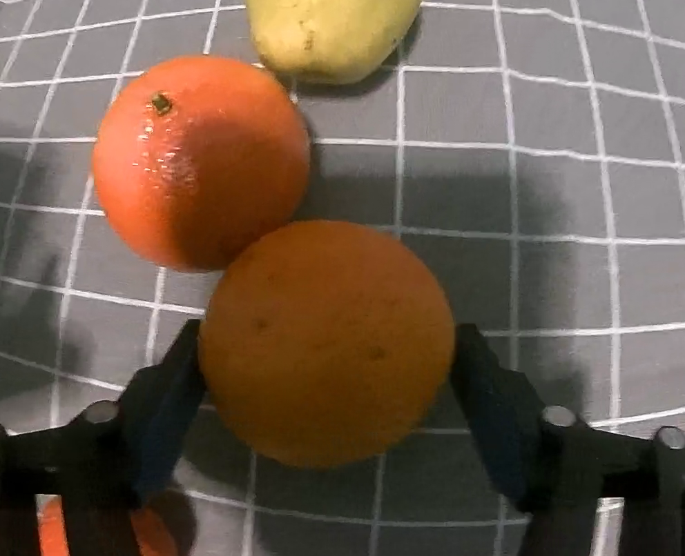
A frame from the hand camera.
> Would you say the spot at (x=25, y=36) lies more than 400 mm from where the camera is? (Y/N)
N.
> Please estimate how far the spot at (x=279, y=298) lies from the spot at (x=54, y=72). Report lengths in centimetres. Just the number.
18
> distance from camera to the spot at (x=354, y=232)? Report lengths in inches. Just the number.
4
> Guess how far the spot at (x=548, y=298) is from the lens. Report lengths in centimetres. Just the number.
13
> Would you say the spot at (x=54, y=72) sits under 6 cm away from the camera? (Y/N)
N.
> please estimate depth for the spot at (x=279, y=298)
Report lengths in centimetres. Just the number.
9
